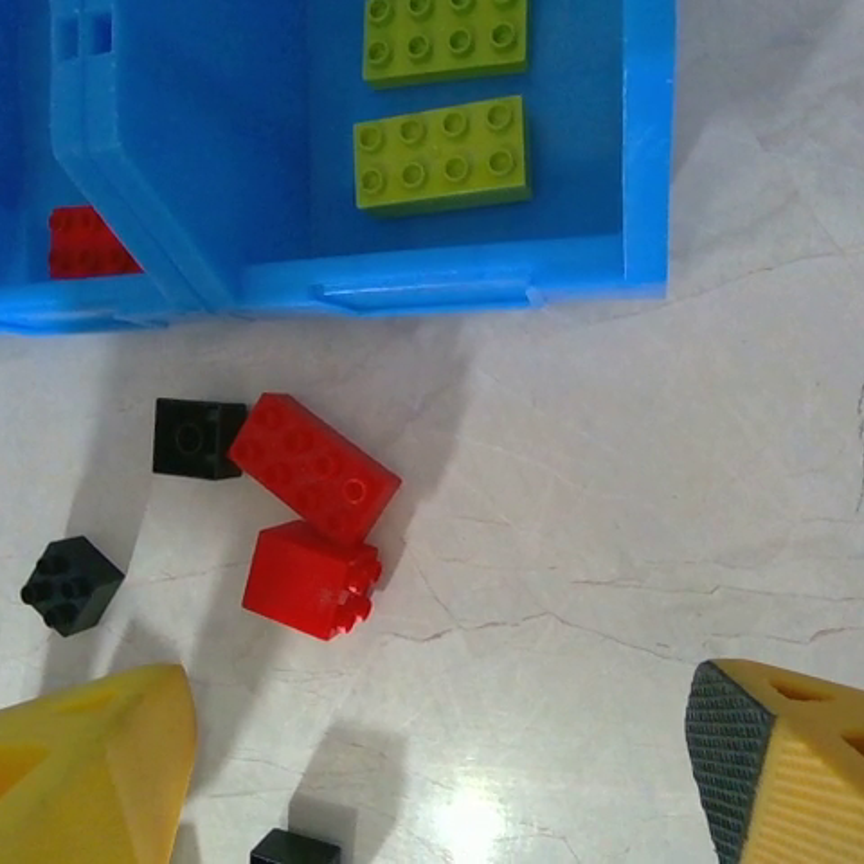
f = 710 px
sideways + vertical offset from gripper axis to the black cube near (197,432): left 9.8 cm; down 5.5 cm
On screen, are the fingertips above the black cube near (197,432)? no
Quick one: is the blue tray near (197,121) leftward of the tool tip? yes
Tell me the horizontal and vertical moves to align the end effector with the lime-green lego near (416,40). left 0.8 cm; up 8.9 cm
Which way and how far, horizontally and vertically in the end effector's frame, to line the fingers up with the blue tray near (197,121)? left 7.6 cm; up 6.3 cm
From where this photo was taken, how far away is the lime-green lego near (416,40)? 26.7 cm
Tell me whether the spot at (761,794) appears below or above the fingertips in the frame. below
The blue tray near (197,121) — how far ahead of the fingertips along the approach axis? 17.5 cm
